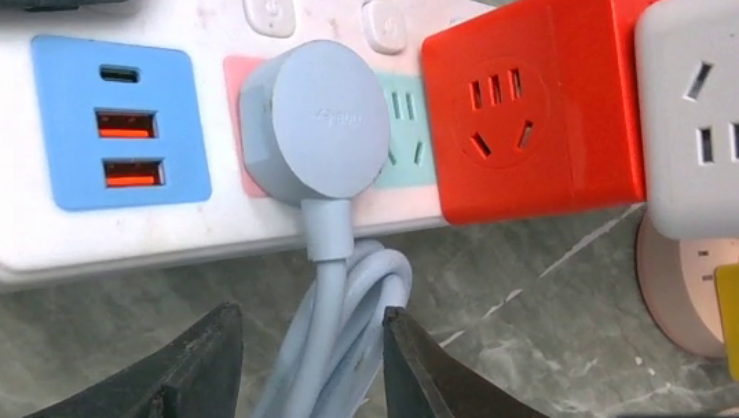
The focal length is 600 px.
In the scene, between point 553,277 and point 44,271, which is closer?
point 44,271

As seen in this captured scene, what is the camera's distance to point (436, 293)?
0.28 m

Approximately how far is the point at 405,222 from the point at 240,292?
0.10 meters

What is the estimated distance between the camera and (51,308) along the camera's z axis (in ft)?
0.71

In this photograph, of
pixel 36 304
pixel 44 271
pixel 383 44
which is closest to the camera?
pixel 44 271

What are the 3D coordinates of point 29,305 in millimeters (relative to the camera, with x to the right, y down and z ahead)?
(-128, 36, 215)

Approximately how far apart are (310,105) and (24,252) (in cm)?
6.7

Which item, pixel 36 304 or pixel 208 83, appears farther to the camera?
pixel 36 304

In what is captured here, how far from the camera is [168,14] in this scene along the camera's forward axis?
0.13 m

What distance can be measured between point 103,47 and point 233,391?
7.6 centimetres

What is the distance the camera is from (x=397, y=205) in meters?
0.18

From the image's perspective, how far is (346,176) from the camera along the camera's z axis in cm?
14.3

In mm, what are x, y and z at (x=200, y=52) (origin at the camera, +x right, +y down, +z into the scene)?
(-38, -35, 133)

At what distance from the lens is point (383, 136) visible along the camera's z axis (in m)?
0.15

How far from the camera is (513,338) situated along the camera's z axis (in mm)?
296

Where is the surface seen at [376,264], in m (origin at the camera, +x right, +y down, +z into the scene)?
(0.002, 0.015, 0.162)

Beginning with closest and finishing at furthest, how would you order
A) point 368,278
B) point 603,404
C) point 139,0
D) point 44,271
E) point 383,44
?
point 44,271 → point 139,0 → point 368,278 → point 383,44 → point 603,404

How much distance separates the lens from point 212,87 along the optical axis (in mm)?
134

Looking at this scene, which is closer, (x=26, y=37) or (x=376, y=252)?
(x=26, y=37)

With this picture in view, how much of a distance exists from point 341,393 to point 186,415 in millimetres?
84

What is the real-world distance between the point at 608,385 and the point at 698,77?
21.8 centimetres

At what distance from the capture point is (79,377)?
21.7cm

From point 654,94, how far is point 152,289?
18.7 centimetres
